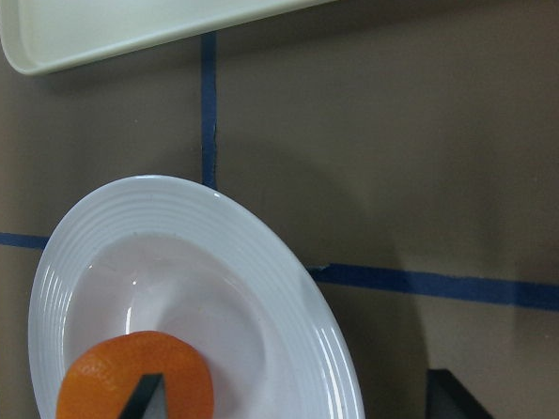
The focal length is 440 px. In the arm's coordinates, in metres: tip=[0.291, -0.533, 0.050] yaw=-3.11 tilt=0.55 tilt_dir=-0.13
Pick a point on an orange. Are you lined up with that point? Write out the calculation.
Orange: at (100, 380)
Going straight down, the gripper lands at: (320, 360)
Gap right in the picture ≈ -0.093 m
Gap up in the picture ≈ -0.013 m
Picture right, in the arm's axes = (cos(yaw), sin(yaw)) = (cos(-3.11), sin(-3.11)) = (-1.000, -0.032)
Picture up, in the arm's axes = (-sin(yaw), cos(yaw)) = (0.032, -1.000)
Move = gap right * picture right + gap up * picture up = -0.093 * (-1.000, -0.032) + (-0.013) * (0.032, -1.000) = (0.093, 0.016) m
New position = tip + move = (0.291, -0.533) + (0.093, 0.016) = (0.384, -0.517) m
Length of the move = sqrt(0.093^2 + 0.016^2) = 0.094 m
Lined up (within 0.02 m)? 0.094 >= 0.02, so no
